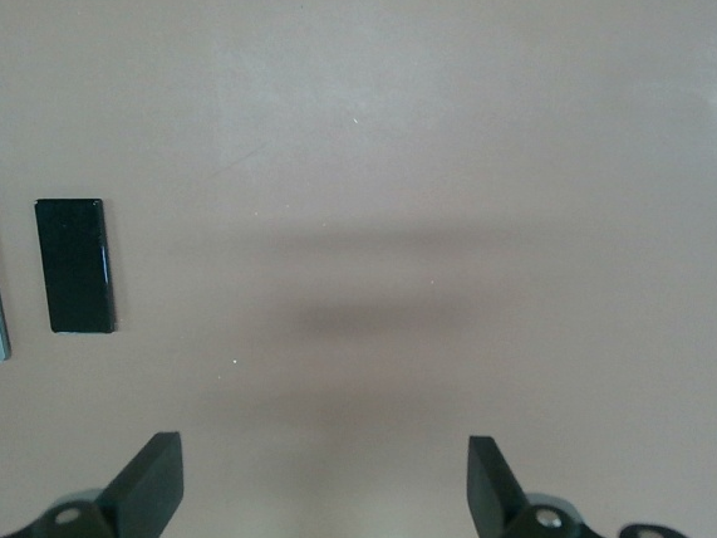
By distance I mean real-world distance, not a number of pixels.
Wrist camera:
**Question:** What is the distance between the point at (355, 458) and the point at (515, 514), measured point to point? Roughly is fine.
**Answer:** 0.55 m

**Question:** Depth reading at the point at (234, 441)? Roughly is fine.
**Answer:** 0.62 m

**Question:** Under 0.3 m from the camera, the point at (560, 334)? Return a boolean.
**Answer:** False

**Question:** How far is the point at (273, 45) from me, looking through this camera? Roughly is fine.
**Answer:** 0.51 m

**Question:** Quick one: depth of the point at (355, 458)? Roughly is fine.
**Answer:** 0.62 m

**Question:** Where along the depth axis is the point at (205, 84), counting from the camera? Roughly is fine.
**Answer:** 0.52 m

